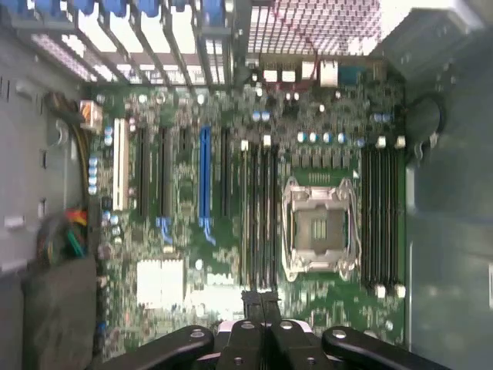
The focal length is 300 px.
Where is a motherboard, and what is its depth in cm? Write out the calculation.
Position in the image: (260, 189)
Edges: (102, 220), (403, 205)
Apparent size = sqrt((403 - 102)^2 + (220 - 205)^2) = 301 px
Actual size: about 30.4 cm
Distance = focal length * actual size / apparent size = 300 * 30.4 / 301 = 30.3 cm
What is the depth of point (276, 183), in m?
0.31
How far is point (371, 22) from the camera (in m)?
0.22
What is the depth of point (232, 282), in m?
0.30
